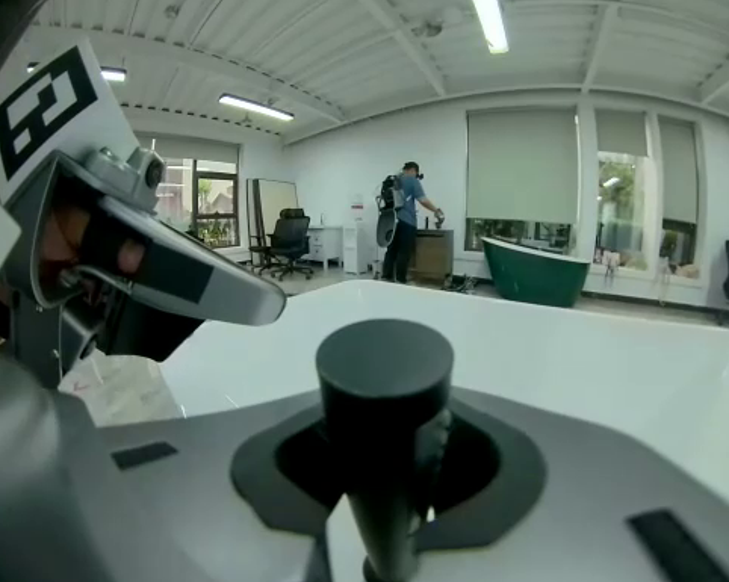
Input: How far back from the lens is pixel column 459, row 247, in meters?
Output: 3.064
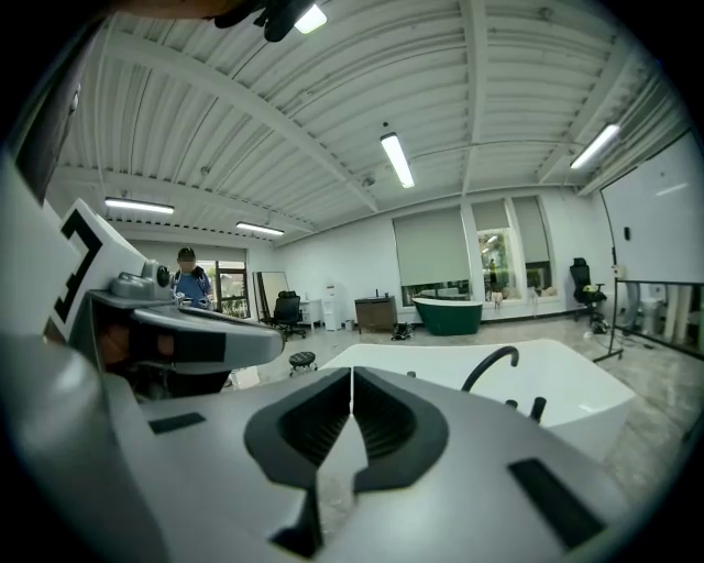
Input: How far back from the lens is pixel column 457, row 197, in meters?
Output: 2.982
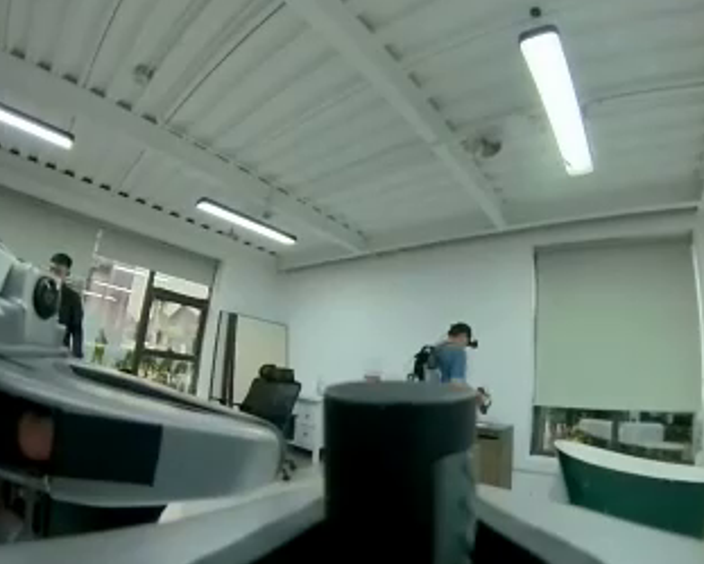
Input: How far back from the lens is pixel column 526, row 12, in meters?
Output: 1.349
